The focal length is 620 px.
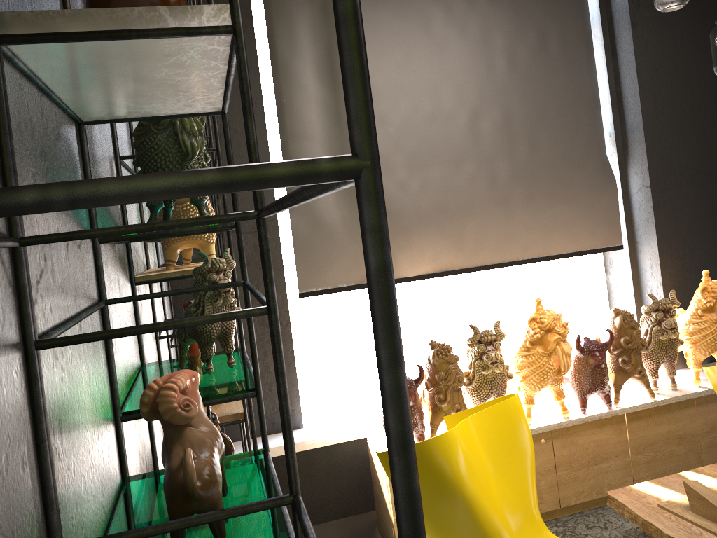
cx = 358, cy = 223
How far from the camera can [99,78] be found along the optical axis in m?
0.88

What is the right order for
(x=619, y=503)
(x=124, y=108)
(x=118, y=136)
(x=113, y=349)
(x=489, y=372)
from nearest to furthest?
(x=124, y=108), (x=113, y=349), (x=118, y=136), (x=619, y=503), (x=489, y=372)

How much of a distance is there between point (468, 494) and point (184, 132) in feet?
5.53

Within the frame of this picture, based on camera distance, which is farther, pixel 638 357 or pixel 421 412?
pixel 638 357

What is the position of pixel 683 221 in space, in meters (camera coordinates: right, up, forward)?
(2.07, 0.02, 3.96)

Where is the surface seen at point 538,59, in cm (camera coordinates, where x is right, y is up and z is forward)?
(116, 106, 398)

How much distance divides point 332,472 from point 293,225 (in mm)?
1448

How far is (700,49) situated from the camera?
4023mm

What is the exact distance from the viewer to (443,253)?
3.79m

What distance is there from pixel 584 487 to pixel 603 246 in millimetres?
1527

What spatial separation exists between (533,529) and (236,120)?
8.19ft

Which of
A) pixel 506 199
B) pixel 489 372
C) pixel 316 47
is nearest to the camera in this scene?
pixel 489 372

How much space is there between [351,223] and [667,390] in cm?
204

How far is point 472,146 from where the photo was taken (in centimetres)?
386

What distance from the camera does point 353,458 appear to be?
3.62m

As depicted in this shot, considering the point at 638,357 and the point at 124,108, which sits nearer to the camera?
the point at 124,108

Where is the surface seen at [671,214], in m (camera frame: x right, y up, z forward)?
(1.99, 0.06, 3.94)

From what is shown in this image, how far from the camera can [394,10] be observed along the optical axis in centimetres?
374

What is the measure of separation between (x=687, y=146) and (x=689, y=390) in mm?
1539

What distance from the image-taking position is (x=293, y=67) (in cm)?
360

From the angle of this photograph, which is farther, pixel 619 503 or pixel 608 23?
pixel 608 23

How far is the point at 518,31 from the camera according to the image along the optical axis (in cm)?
395

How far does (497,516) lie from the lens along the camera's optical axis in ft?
7.57
